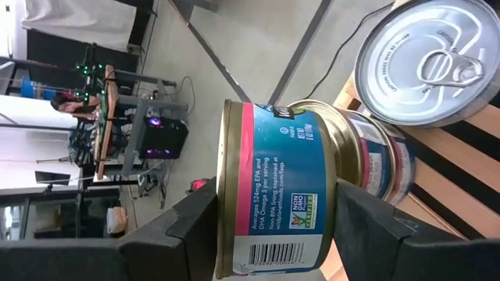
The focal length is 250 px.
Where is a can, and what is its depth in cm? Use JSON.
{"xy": [276, 176], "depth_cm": 9.3}
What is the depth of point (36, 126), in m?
3.259
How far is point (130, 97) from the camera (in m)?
2.755
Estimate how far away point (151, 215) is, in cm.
388.4
